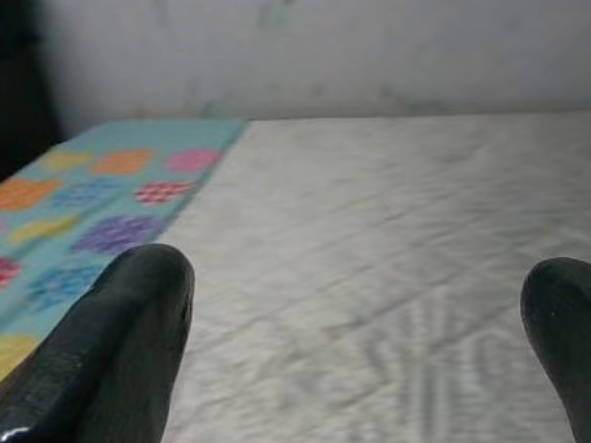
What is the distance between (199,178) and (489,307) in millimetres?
665

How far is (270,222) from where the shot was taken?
0.93m

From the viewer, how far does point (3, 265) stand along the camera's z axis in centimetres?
89.9

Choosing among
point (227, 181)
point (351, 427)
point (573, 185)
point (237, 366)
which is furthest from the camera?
point (227, 181)

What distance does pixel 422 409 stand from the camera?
0.54 metres

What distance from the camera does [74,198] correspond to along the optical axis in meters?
1.10

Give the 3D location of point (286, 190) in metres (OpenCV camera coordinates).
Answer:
(-0.017, -0.059, 1.036)

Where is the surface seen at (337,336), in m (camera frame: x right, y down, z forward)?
(0.052, 0.142, 0.656)

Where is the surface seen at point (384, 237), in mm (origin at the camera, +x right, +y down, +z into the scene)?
(143, 26, 848)

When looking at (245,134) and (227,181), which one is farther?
(245,134)

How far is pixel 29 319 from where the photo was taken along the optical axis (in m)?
0.76

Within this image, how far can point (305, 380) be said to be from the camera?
0.60 m

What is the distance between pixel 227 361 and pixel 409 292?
0.26 m

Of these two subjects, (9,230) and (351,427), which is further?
(9,230)

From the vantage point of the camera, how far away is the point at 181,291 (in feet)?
0.31

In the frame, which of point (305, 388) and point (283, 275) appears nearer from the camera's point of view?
point (305, 388)

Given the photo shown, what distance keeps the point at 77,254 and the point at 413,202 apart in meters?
0.58

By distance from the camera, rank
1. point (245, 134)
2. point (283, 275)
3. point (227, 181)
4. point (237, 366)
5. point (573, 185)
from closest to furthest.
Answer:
point (237, 366) → point (283, 275) → point (573, 185) → point (227, 181) → point (245, 134)

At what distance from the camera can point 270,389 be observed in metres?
0.59

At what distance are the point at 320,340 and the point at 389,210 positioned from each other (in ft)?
1.13

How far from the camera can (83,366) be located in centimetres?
6.4

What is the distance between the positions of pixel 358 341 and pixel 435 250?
230mm

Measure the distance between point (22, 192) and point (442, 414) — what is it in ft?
3.26
